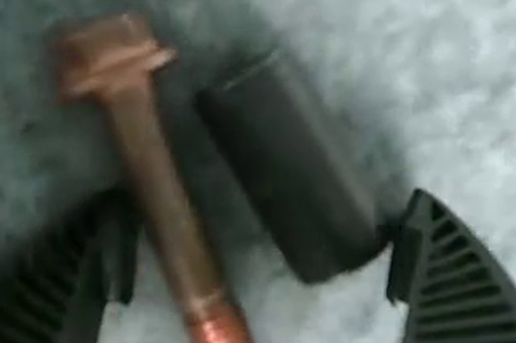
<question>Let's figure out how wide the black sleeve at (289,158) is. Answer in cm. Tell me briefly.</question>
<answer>A grasp on the black sleeve at (289,158) requires a jaw opening of about 1.6 centimetres.</answer>
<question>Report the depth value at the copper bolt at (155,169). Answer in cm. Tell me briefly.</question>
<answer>Seen from the camera, the copper bolt at (155,169) lies at a depth of 10.8 centimetres.</answer>
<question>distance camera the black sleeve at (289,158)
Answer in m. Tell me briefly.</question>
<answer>The distance from the camera to the black sleeve at (289,158) is 0.107 metres.</answer>
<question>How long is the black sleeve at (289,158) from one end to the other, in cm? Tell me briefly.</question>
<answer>End to end, the black sleeve at (289,158) spans about 3.5 centimetres.</answer>
